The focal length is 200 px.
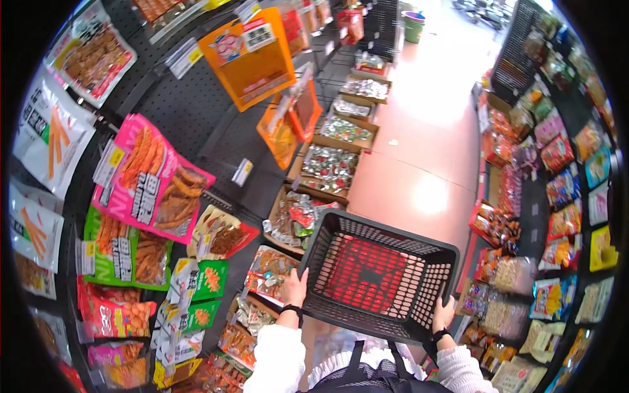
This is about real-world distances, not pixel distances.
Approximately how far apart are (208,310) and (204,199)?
15.63 inches

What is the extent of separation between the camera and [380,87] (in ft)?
4.499

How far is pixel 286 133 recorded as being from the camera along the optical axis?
0.685 metres

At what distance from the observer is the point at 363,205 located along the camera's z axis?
1502mm

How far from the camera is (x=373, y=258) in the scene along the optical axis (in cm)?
78.5

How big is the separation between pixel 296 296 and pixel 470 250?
113.1 centimetres

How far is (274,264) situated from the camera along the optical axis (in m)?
1.068

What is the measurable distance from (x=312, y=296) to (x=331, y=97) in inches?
50.63

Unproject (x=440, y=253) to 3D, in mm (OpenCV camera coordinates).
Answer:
(529, 228, 723)

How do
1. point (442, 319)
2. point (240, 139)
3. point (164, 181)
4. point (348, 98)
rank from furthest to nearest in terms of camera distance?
point (348, 98), point (240, 139), point (442, 319), point (164, 181)

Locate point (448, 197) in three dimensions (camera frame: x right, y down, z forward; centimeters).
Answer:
(97.9, -2.2, 127.1)

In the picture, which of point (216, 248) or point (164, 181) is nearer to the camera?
point (164, 181)

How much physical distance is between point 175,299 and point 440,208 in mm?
1563

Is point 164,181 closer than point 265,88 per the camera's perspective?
Yes

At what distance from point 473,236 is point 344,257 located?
921 mm

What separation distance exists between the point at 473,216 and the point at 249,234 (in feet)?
4.052

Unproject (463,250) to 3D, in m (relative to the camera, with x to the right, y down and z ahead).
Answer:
(0.995, 0.340, 1.071)

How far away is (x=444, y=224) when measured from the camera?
3.925ft

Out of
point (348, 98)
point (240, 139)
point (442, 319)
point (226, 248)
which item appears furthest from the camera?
point (348, 98)

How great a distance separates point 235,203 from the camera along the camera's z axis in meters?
0.784

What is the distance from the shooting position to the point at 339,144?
1.245 metres

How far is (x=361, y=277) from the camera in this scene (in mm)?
764
